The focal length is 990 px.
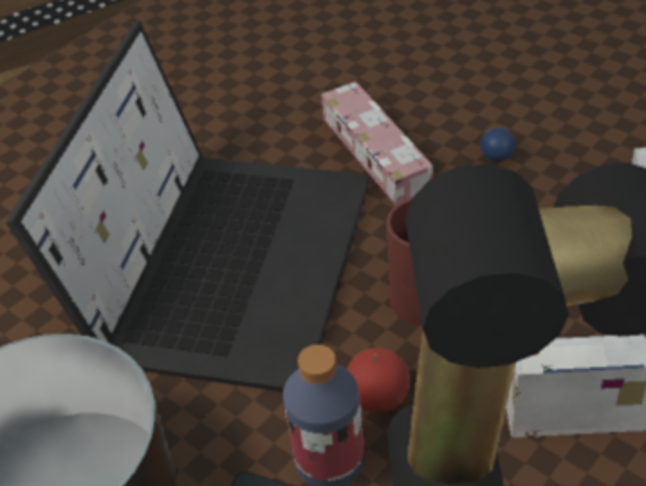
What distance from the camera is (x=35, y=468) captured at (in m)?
0.919

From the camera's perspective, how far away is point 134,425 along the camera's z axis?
94.4 cm

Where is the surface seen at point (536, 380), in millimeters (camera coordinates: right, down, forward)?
(182, 117, 844)

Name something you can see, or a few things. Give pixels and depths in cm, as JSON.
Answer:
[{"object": "pot", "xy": [49, 457], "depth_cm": 92.6}, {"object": "laptop", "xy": [184, 235], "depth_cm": 110.7}]

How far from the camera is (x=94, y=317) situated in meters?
0.979

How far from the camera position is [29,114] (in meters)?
1.308

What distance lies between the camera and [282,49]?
1.369m

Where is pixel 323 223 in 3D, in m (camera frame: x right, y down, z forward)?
(0.001, -0.022, 1.105)

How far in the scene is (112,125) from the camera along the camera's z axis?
40.18 inches

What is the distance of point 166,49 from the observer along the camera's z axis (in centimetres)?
139.0

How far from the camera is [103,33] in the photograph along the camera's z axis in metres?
1.431
